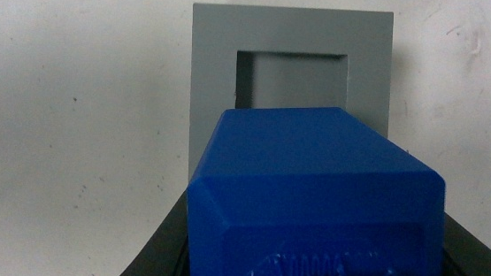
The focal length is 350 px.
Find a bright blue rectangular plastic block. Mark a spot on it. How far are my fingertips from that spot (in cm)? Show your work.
Where the fingertips would meet: pixel (276, 172), depth ≈ 10.0 cm
Bright blue rectangular plastic block: pixel (310, 209), depth ≈ 5.9 cm
Forward = object depth − fingertip depth = 5.9 − 10.0 = -4.1 cm
Right of the fingertips ≈ 0.2 cm
Down from the fingertips ≈ -0.3 cm
Total distance = √(forward² + right² + down²) = √((-4.1)² + 0.2² + (-0.3)²) = 4.1 cm
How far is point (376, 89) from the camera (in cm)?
15.8
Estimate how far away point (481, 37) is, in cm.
23.9
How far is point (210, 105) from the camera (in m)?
0.157
